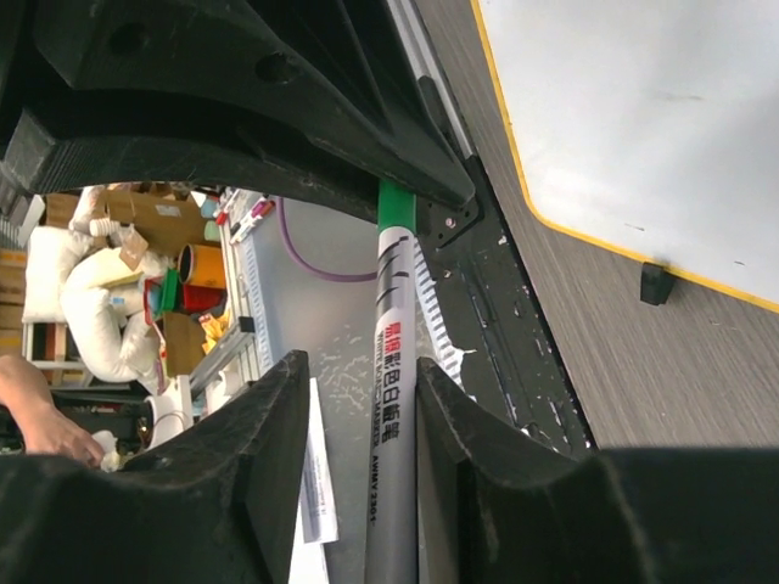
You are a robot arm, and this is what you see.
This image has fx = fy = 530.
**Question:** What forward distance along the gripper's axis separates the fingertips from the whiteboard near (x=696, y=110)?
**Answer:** around 16.1 cm

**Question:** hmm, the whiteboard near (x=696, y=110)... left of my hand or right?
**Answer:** right

